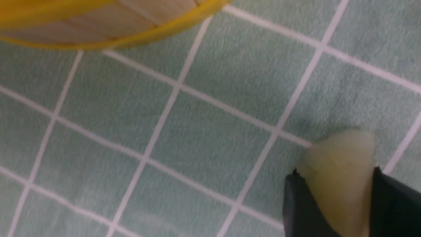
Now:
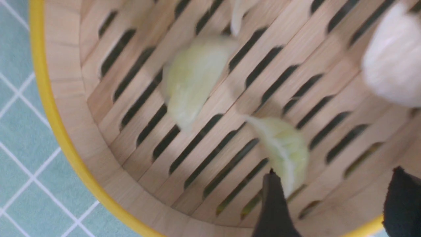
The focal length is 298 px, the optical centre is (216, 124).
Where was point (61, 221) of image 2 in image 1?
out of view
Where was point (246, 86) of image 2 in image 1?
out of view
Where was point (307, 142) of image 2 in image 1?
out of view
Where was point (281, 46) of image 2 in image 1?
out of view
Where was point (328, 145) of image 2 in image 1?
out of view
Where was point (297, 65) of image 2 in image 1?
out of view
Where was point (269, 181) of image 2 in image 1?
on the gripper
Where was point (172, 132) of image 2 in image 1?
out of view
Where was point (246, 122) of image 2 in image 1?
out of view
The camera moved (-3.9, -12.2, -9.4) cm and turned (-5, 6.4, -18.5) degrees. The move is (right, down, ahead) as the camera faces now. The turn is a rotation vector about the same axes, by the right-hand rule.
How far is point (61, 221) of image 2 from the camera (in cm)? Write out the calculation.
Match in image 1: out of view, so can't triangulate
Estimated depth ≈ 24.1 cm
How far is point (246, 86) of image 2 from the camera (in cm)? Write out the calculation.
Match in image 1: out of view, so can't triangulate
Estimated depth ≈ 17.4 cm
